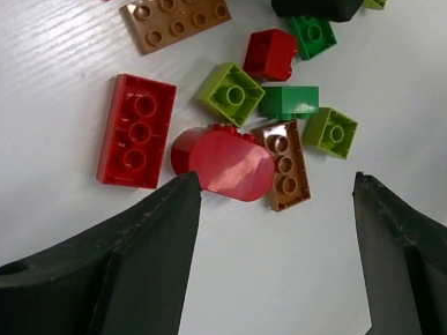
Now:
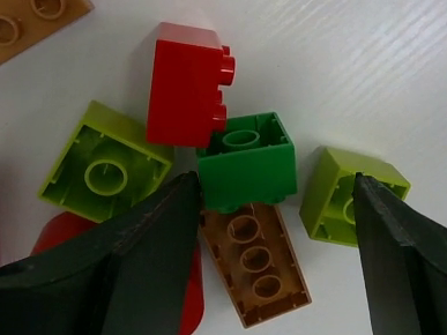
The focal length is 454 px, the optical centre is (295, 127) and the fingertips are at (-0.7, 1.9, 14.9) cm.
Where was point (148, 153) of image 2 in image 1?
[256, 84]
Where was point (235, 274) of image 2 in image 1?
[276, 172]
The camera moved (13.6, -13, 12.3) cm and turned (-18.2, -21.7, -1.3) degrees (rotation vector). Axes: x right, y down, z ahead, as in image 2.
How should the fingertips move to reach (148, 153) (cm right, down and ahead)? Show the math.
In image 1: (256, 84)
Lens distortion: small
Without the rotation = (256, 84) rotated by (18.2, 21.7, 1.3) degrees = (441, -78)
Parallax in x = 441 - 148 = 293 px
Pixels from centre = 441 - 295 = 146 px
Depth = (focal length × move right - pixels from centre × move ahead) / parallax = (454 × 13.6 - 146 × 12.3) / 293 = (6174.4 - 1795.8) / 293 = 4378.6 / 293 = 14.9 cm
Right of the camera = (x - centre x) × depth / focal length = (148 - 295) × 14.9 / 454 = -4.8 cm
Down from the camera = (y - centre y) × depth / focal length = (153 - 127) × 14.9 / 454 = 0.9 cm
From the fingertips = (right, down, depth) - fingertips = (-4.8, 0.9, 14.9) - (-0.7, 1.9, 14.9) = (-4.1, -1.0, 0.0) cm
If I closed now, would that point be between the fingertips? maybe
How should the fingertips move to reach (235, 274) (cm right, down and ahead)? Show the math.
In image 1: (276, 172)
Lens distortion: small
Without the rotation = (276, 172) rotated by (18.2, 21.7, 1.3) degrees = (458, 24)
Parallax in y = 24 - 274 = -250 px
Pixels from centre = 24 - 127 = -103 px
Depth = (focal length × move down - pixels from centre × move ahead) / parallax = (454 × (-13) - (-103) × 12.3) / (-250) = (-5902 - (-1266.9)) / (-250) = -4635.1 / (-250) = 18.5 cm
Right of the camera = (x - centre x) × depth / focal length = (235 - 295) × 18.5 / 454 = -2.4 cm
Down from the camera = (y - centre y) × depth / focal length = (274 - 127) × 18.5 / 454 = 6.0 cm
From the fingertips = (right, down, depth) - fingertips = (-2.4, 6.0, 18.5) - (-0.7, 1.9, 14.9) = (-1.7, 4.1, 3.6) cm
If I closed now, would that point be between the fingertips? no
